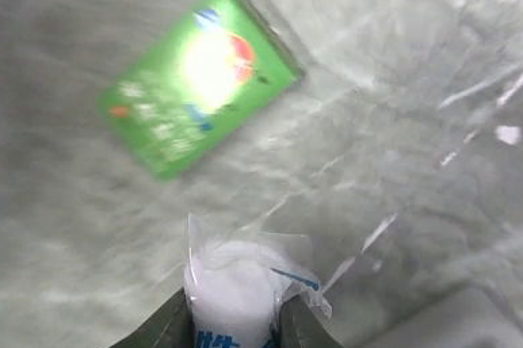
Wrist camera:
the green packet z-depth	15.7 centimeters
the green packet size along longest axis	5.8 centimeters
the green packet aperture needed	3.4 centimeters
